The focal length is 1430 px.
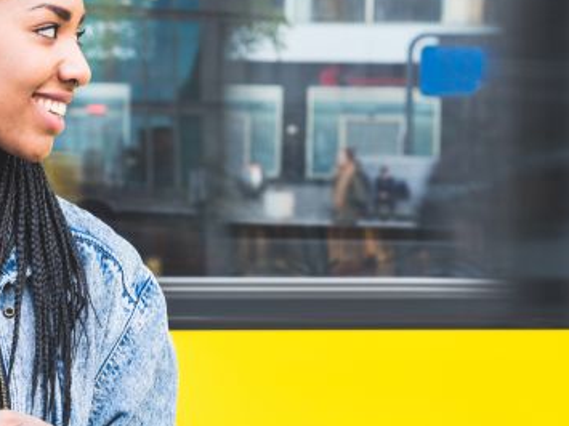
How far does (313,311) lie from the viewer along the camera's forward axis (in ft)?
8.71

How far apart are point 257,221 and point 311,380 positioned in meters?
0.31

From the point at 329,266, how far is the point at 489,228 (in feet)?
1.04

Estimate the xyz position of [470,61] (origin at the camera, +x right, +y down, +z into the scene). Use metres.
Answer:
(0.35, -0.29, 2.72)

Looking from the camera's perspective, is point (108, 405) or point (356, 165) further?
point (356, 165)

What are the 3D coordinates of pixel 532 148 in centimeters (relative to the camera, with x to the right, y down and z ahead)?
(47, -12, 274)

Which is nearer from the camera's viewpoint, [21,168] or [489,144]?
[21,168]

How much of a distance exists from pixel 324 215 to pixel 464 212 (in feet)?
0.88

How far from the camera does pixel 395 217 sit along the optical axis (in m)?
2.73

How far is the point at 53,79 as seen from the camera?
1565mm

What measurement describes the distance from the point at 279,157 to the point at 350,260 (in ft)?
0.77

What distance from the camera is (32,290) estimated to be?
159cm

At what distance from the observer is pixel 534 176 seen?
2.74m

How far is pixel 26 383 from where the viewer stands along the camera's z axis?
157 centimetres

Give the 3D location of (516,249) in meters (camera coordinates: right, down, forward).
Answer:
(0.44, 0.07, 2.73)

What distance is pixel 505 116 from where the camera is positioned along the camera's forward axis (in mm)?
2731

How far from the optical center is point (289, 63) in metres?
2.67

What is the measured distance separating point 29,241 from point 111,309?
0.12 meters

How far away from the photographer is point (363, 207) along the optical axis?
8.91 ft

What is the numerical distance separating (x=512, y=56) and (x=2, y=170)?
53.6 inches
